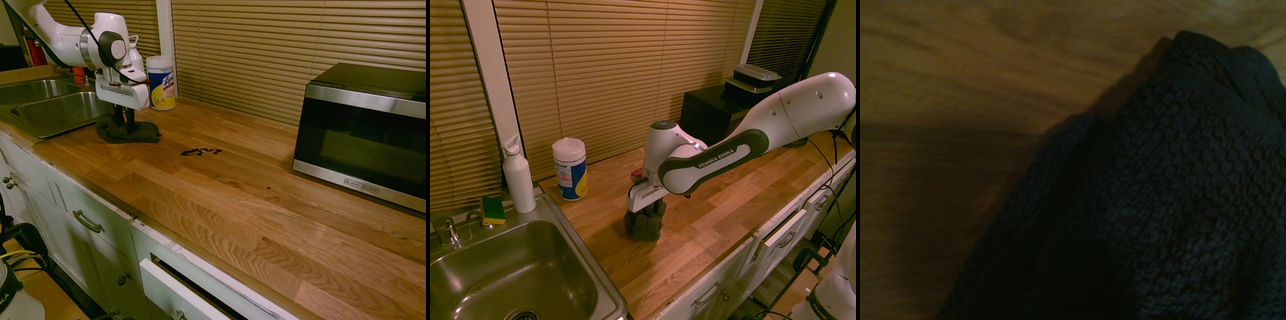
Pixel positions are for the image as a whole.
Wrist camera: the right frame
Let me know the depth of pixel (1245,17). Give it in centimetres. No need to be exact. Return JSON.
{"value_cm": 17}
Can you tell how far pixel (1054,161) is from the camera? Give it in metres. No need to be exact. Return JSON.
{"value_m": 0.16}
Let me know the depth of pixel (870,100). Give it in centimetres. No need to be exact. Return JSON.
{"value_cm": 17}
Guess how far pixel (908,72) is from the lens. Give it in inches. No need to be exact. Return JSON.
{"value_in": 7}
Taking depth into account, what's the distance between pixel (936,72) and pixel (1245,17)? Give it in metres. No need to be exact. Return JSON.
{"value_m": 0.13}
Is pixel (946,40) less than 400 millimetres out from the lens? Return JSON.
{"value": true}
